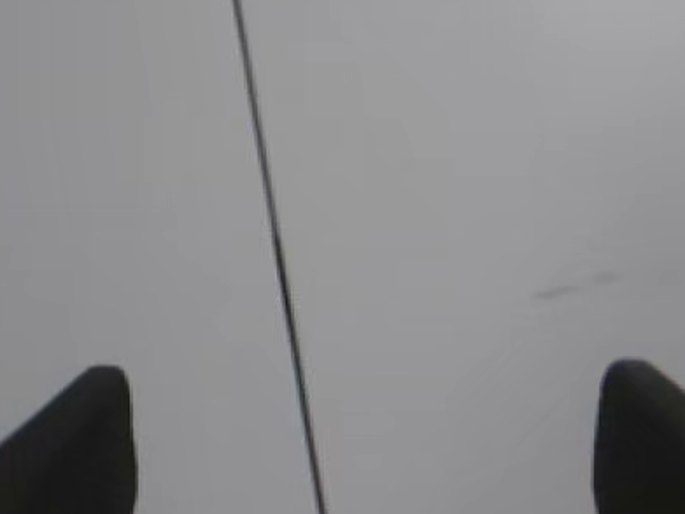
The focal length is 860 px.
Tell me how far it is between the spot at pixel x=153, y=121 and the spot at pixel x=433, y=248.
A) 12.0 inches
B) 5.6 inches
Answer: B
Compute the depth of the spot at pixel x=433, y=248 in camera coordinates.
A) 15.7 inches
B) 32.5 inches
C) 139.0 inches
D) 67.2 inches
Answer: A
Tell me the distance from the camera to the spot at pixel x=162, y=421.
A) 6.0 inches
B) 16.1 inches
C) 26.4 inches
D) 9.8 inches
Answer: B
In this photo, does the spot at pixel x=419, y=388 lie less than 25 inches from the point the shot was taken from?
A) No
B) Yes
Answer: B
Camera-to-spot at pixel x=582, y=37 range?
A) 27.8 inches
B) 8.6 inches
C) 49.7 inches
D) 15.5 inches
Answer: D
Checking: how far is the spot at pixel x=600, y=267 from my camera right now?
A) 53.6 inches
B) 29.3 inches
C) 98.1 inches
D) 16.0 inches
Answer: D
